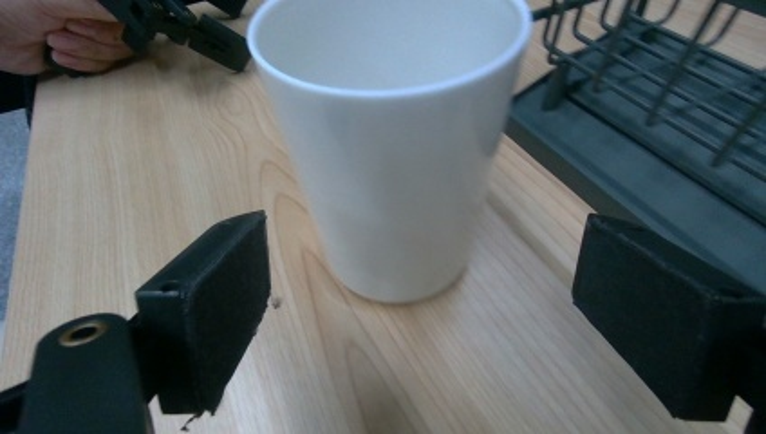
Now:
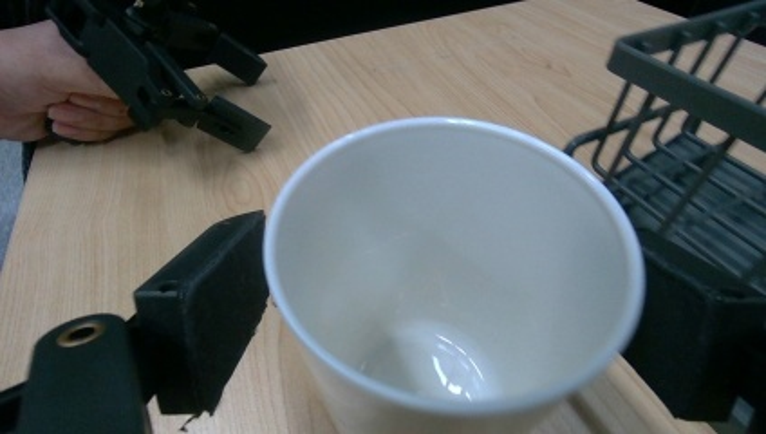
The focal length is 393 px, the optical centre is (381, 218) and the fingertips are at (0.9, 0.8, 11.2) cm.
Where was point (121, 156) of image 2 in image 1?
[119, 83]
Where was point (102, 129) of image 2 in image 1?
[99, 58]
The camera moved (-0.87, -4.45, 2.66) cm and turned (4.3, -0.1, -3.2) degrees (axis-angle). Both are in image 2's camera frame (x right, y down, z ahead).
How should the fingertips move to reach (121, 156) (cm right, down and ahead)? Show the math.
Same point in image 1: (119, 83)
Lens distortion: small
Without the rotation = (119, 83) rotated by (-4.3, 0.1, 3.2) degrees = (133, 101)
Shift in y = 101 − 156 = -55 px
Pixels from centre = 101 − 218 = -117 px
Depth = (focal length × move down − pixels from centre × move ahead) ÷ shift = (393 × (-4.45) − (-117) × 2.66) ÷ (-55) = (-1748.85 − (-311.22)) ÷ (-55) = -1437.63 ÷ (-55) = 26.1 cm
Right of the camera ≈ -17.4 cm
Down from the camera ≈ -4.1 cm
Offset = (right, down, depth) − fingertips = (-17.4, -4.1, 26.1) − (0.9, 0.8, 11.2) = (-18.3, -4.9, 14.9) cm
Between the fingers? no
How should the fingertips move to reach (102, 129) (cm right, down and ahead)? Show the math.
Same point in image 1: (99, 58)
Lens distortion: small
Without the rotation = (99, 58) rotated by (-4.3, 0.1, 3.2) degrees = (116, 77)
Shift in y = 77 − 129 = -52 px
Pixels from centre = 77 − 218 = -141 px
Depth = (focal length × move down − pixels from centre × move ahead) ÷ shift = (393 × (-4.45) − (-141) × 2.66) ÷ (-52) = (-1748.85 − (-375.06)) ÷ (-52) = -1373.79 ÷ (-52) = 26.4 cm
Right of the camera ≈ -18.9 cm
Down from the camera ≈ -6.0 cm
Offset = (right, down, depth) − fingertips = (-18.9, -6.0, 26.4) − (0.9, 0.8, 11.2) = (-19.8, -6.8, 15.2) cm
Between the fingers? no
